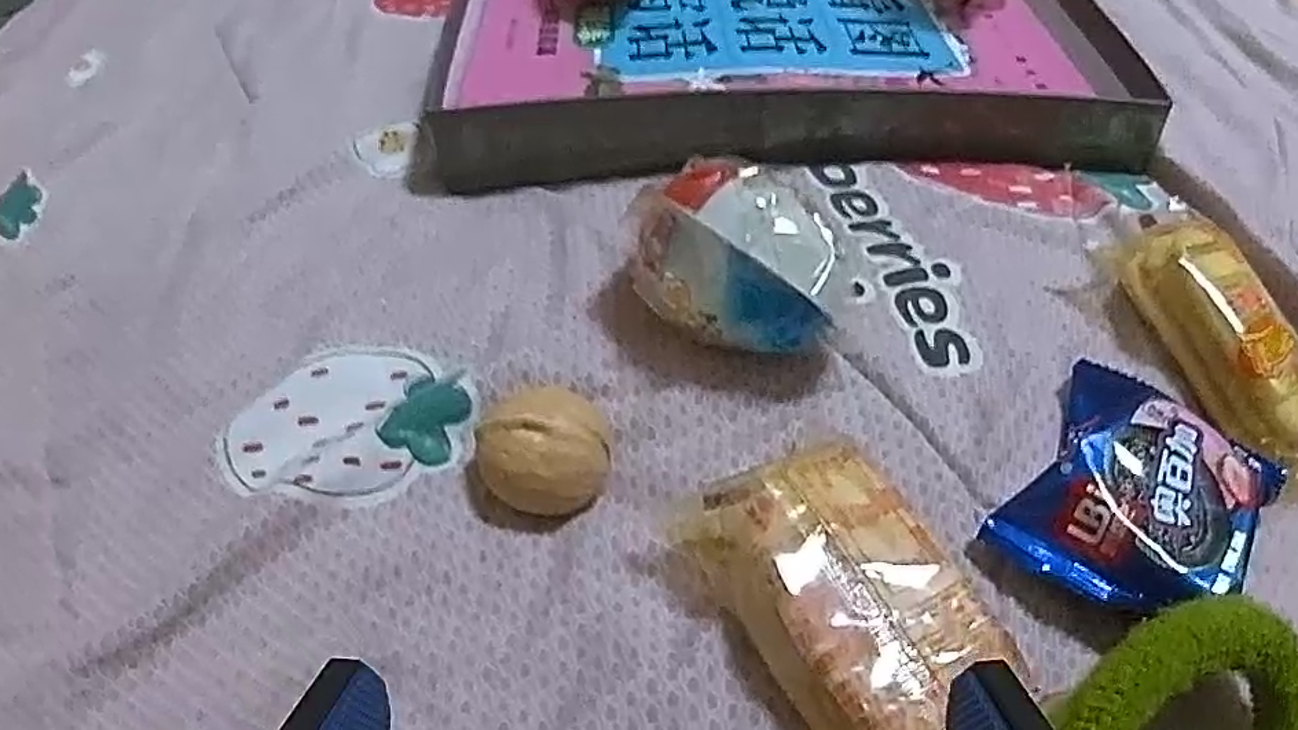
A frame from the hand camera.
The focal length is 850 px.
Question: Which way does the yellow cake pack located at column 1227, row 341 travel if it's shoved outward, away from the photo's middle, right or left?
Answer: right

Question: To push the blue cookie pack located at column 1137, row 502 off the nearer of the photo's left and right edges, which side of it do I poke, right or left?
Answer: left

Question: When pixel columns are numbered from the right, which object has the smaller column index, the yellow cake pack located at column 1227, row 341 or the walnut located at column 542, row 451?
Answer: the yellow cake pack

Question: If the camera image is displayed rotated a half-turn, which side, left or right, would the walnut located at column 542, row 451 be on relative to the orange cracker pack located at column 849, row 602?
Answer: right

